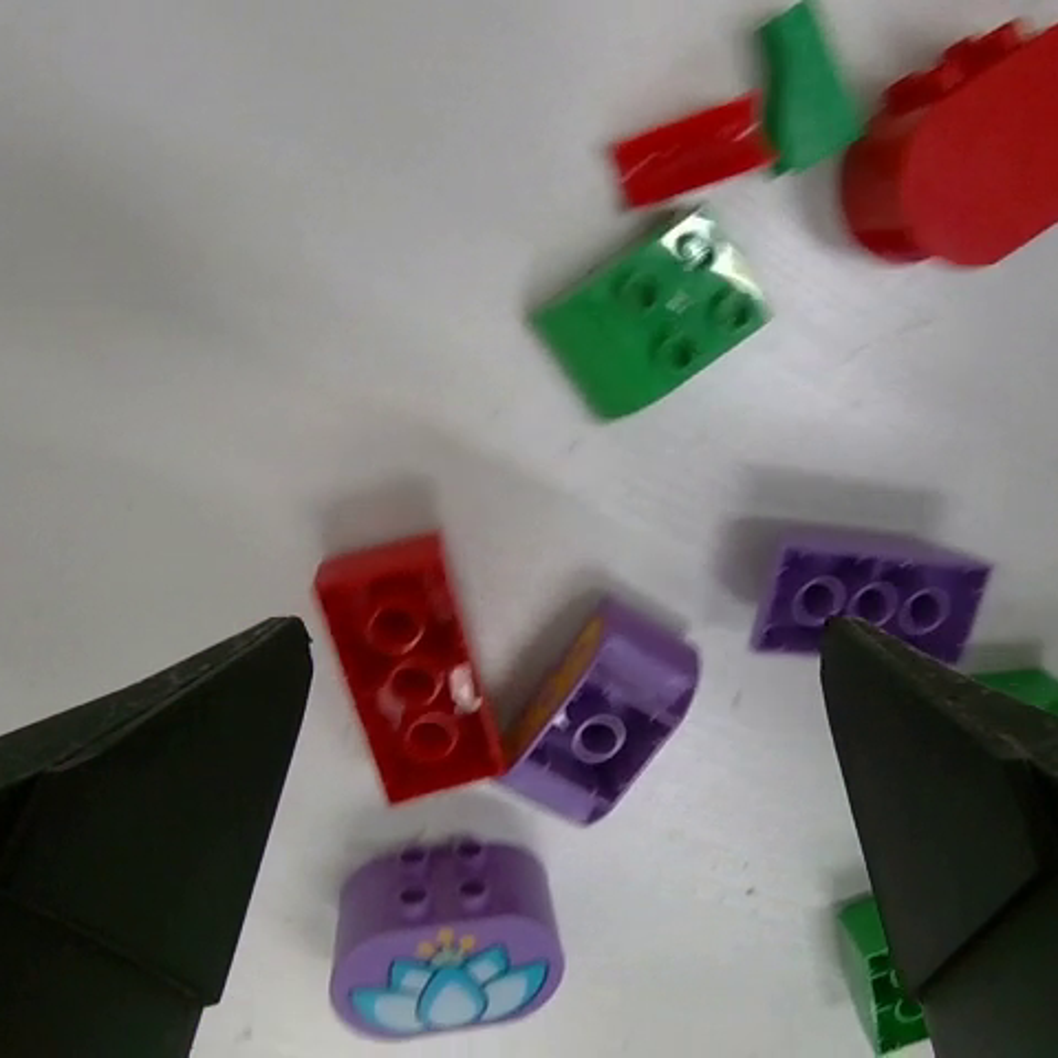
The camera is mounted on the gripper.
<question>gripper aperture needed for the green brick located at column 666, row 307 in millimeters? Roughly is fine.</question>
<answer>32 millimeters</answer>
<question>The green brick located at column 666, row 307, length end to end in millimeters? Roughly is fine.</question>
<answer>48 millimeters</answer>
